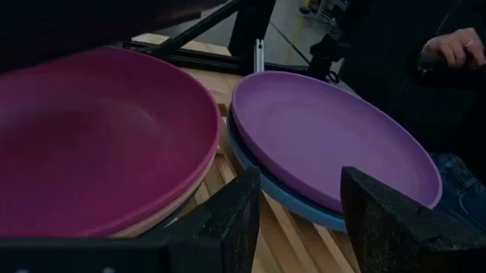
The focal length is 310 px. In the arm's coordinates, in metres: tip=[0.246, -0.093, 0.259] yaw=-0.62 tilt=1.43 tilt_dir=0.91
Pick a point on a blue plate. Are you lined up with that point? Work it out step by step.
Blue plate: at (285, 192)
Where the gripper would land, going straight down: below the image
Offset right in the image ~ 0.012 m
Offset up in the image ~ 0.064 m
Image right, in the arm's axes = (cos(yaw), sin(yaw)) = (cos(-0.62), sin(-0.62)) = (0.814, -0.581)
Image up, in the arm's axes = (-sin(yaw), cos(yaw)) = (0.581, 0.814)
Move = offset right * image right + offset up * image up = 0.012 * (0.814, -0.581) + 0.064 * (0.581, 0.814) = (0.047, 0.045) m
New position = tip + move = (0.246, -0.093) + (0.047, 0.045) = (0.293, -0.048) m
Distance to move = sqrt(0.047**2 + 0.045**2) = 0.065 m
Lined up (within 0.02 m)? 0.065 >= 0.02, so no
